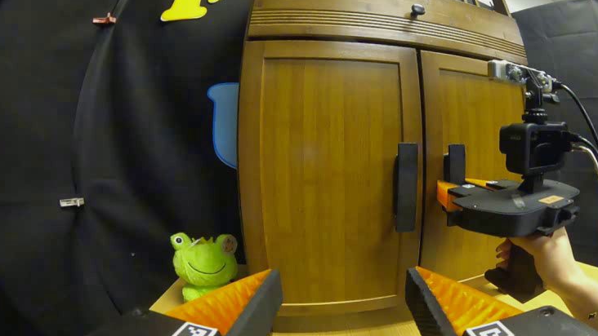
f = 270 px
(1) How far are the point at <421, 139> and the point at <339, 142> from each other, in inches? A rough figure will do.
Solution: Around 5in
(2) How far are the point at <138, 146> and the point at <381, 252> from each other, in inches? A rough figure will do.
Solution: Around 31in
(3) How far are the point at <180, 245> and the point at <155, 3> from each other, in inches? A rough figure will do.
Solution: Around 38in
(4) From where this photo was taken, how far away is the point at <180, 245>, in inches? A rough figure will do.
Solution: Around 20in
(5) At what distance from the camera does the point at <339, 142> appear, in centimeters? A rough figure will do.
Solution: Around 38cm
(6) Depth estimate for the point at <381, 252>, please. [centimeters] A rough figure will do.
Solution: Around 40cm
